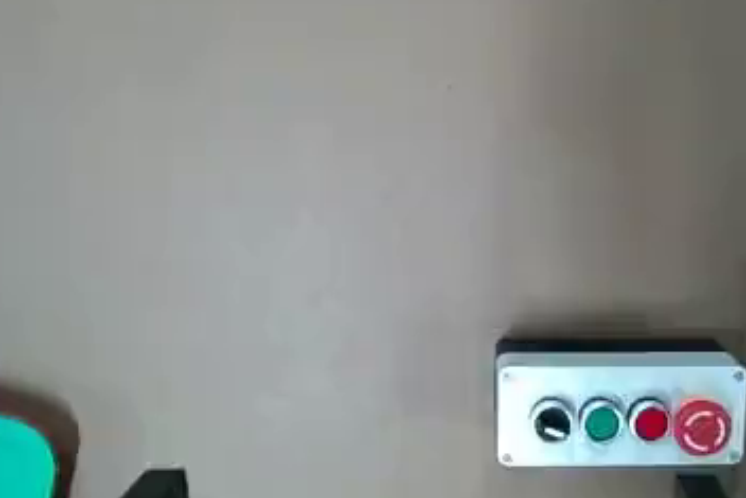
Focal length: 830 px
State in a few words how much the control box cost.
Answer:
Can't tell from the photo
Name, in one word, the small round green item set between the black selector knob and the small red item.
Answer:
Button
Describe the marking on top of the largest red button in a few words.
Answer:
White curved arrows
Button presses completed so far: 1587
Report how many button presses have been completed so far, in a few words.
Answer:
1587 button presses
How far left or right of the fingertips is the control box at (619, 418)?
Answer:
right by 95 mm
